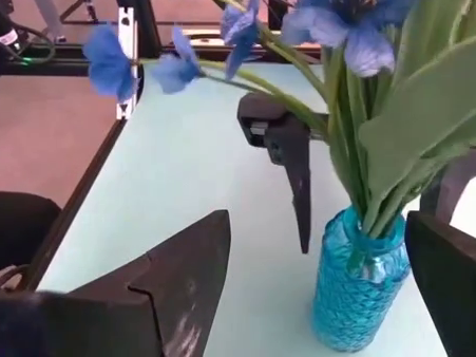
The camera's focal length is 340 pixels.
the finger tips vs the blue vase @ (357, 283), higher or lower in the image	higher
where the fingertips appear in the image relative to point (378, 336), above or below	above
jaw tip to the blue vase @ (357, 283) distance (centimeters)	9
